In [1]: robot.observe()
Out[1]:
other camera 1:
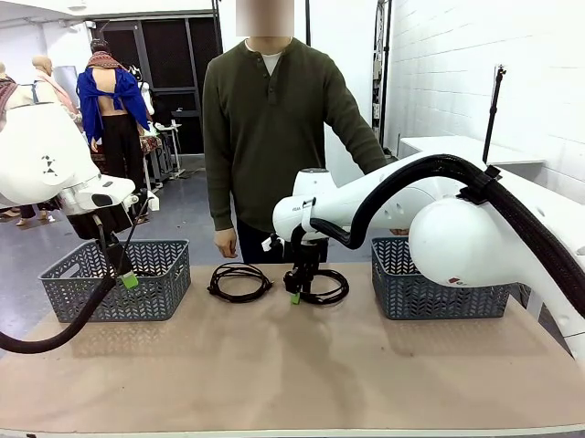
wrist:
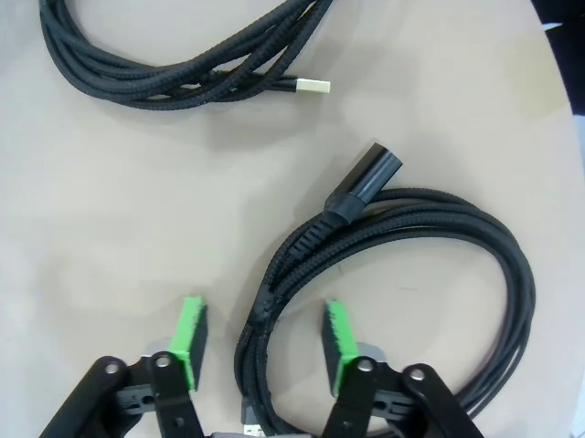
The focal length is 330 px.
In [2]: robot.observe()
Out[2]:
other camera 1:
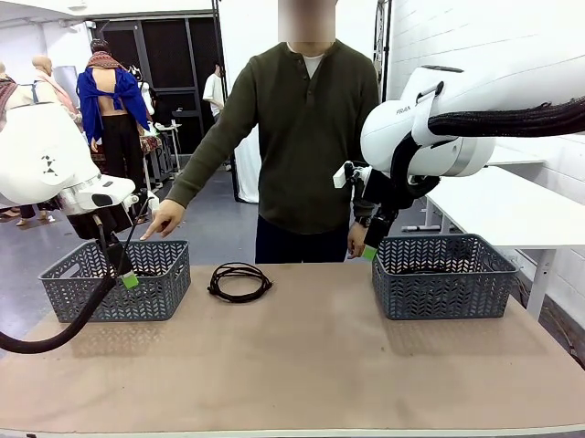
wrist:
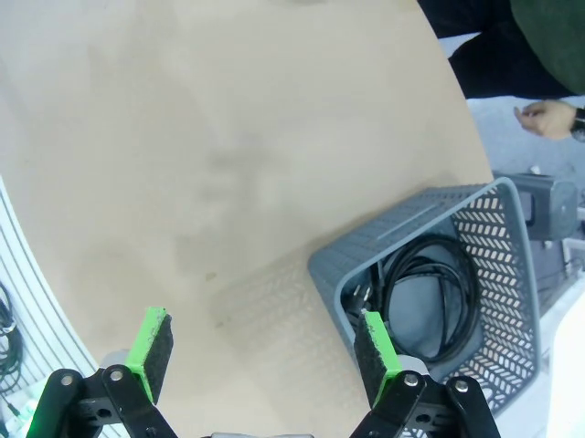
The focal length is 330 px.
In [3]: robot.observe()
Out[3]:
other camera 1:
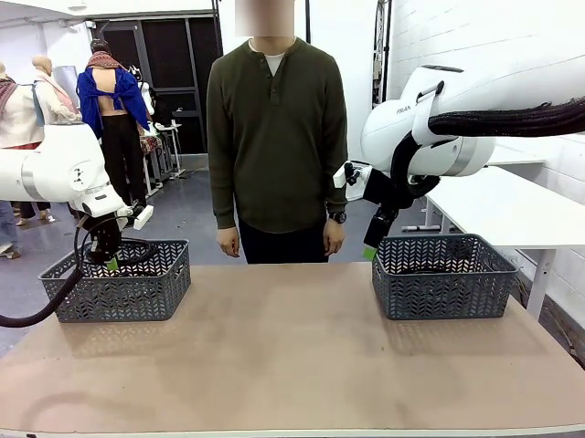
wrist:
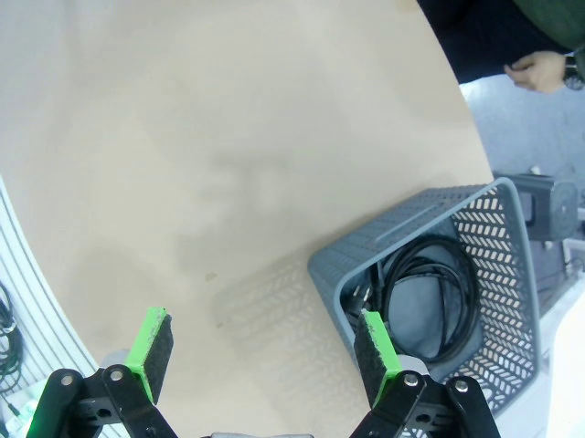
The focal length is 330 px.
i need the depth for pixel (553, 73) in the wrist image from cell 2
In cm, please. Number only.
42.2
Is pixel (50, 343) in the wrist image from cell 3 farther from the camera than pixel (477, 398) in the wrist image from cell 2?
yes
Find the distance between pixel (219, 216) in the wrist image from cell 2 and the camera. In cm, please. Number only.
35.3
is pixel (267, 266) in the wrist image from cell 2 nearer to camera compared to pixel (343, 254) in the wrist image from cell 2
no
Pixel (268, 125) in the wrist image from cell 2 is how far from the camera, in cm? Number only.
35.2
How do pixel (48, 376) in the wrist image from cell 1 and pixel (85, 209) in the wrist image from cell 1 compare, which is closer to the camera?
pixel (85, 209) in the wrist image from cell 1
